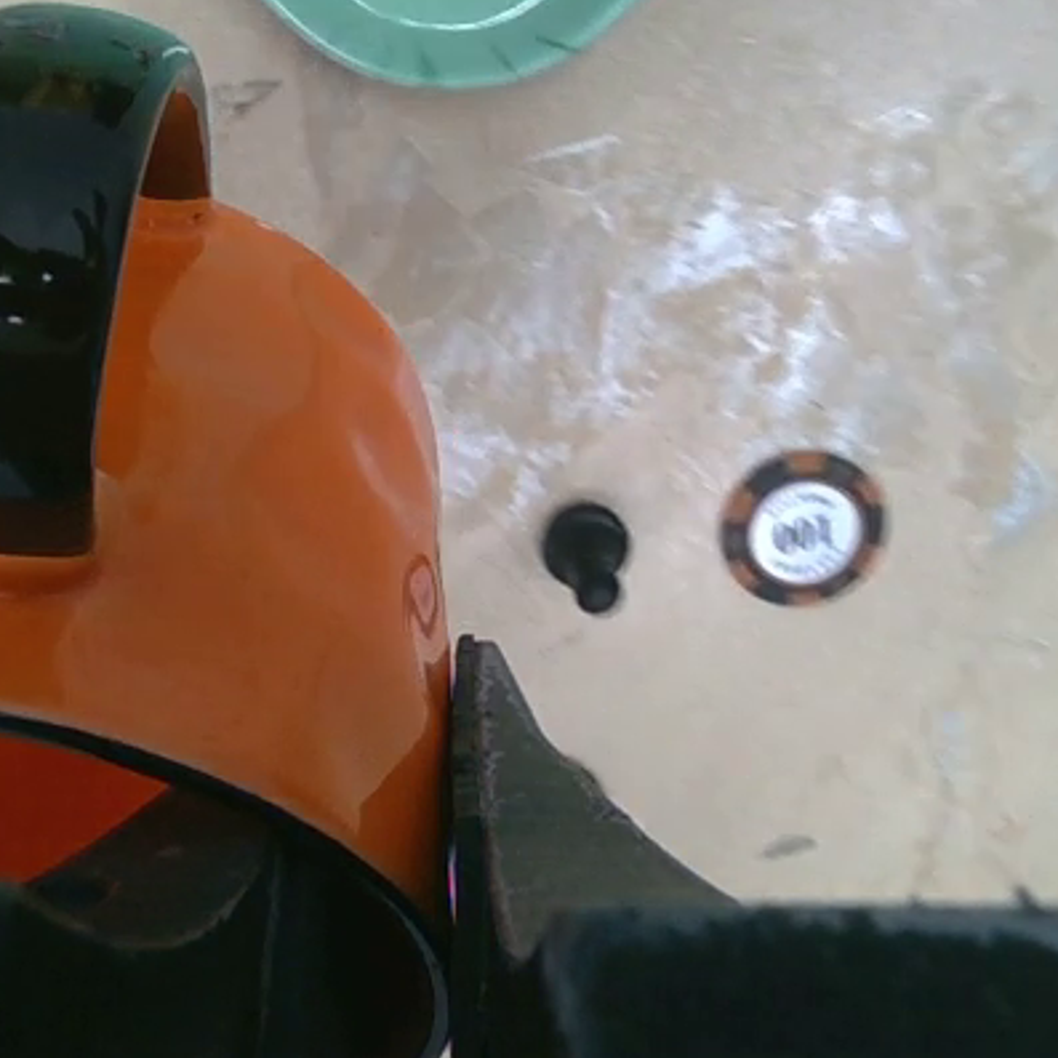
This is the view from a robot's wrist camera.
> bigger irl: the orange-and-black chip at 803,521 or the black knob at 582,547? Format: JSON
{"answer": "orange-and-black chip"}
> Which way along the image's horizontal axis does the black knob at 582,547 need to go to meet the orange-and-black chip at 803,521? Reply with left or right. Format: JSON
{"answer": "right"}
